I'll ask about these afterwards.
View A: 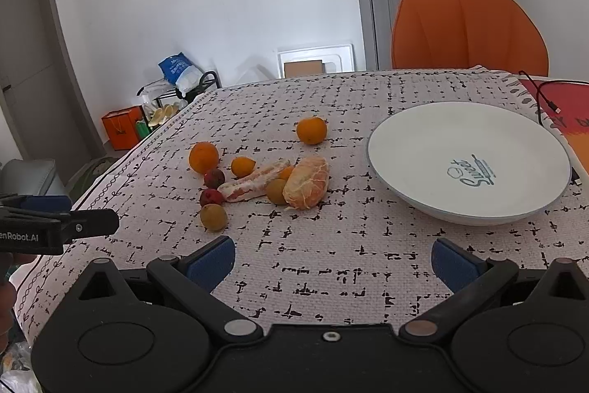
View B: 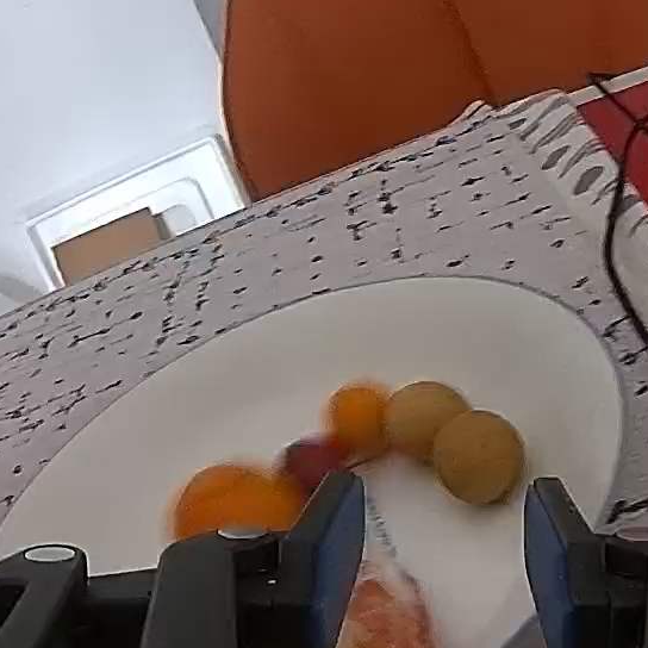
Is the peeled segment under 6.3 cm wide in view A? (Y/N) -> Y.
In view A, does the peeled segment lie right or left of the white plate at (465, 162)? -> Left.
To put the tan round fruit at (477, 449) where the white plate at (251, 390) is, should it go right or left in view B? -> Left.
